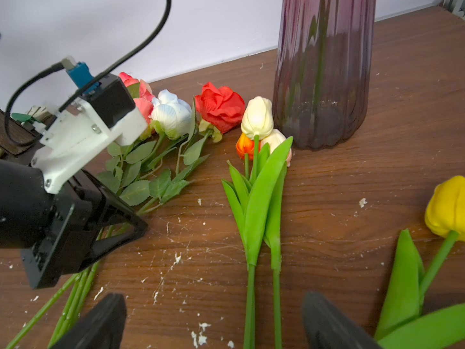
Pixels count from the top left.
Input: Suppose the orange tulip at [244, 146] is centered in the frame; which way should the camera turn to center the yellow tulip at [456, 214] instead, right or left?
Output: right
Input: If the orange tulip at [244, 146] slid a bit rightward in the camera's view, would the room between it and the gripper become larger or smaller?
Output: larger
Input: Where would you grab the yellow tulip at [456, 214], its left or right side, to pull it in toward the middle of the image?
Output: left
